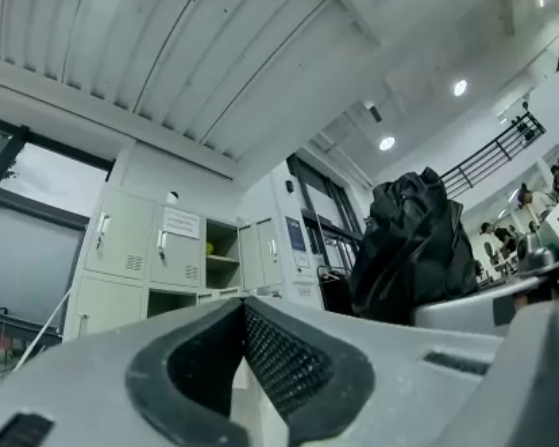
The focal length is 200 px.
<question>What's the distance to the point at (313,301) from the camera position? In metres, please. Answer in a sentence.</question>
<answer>It's 2.41 metres away.</answer>
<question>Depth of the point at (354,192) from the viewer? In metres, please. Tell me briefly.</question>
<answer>Approximately 6.45 metres.</answer>
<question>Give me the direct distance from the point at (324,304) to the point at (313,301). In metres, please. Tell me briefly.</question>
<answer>Just about 0.19 metres.</answer>
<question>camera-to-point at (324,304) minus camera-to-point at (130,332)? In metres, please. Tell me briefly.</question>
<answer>2.44 metres behind.</answer>
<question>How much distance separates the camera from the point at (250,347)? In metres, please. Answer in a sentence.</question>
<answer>The camera is 0.10 metres from the point at (250,347).</answer>
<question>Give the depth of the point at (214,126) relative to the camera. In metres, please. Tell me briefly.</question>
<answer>1.81 metres from the camera.</answer>
